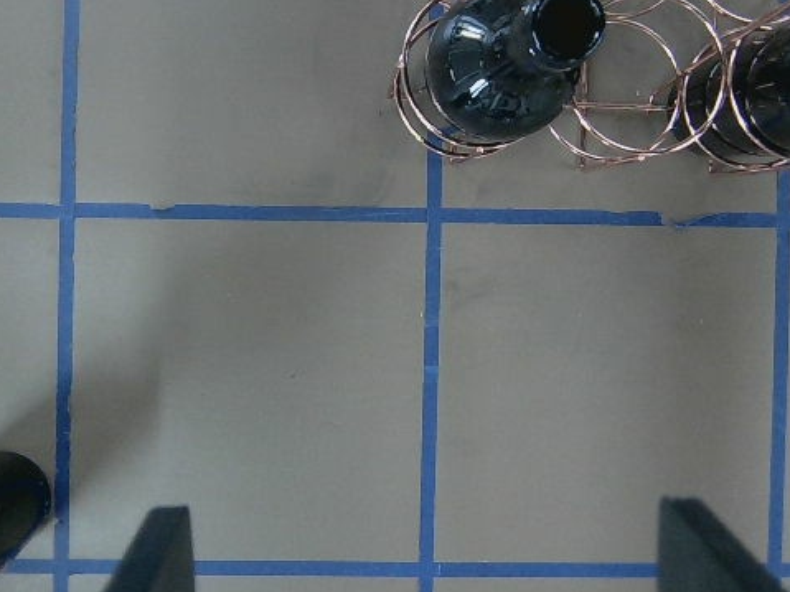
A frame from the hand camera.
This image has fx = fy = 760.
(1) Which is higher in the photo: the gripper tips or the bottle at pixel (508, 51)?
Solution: the bottle at pixel (508, 51)
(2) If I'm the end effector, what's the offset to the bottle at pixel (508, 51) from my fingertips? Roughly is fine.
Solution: 4 cm to the right; 12 cm up; 15 cm forward
